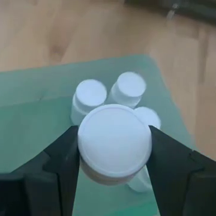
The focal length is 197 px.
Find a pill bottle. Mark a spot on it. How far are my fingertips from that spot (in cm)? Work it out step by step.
Where the fingertips would meet: at (108, 141), depth ~ 10.9 cm
Pill bottle: at (114, 145), depth ~ 9.2 cm
Forward = object depth - fingertip depth = 9.2 - 10.9 = -1.7 cm
Right of the fingertips ~ 0.1 cm
Down from the fingertips ~ -0.1 cm
Straight-line distance = sqrt(forward**2 + right**2 + down**2) = sqrt((-1.7)**2 + 0.1**2 + (-0.1)**2) = 1.7 cm
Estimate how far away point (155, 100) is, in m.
0.25
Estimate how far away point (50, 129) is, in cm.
27.2
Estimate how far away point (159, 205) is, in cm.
8.4
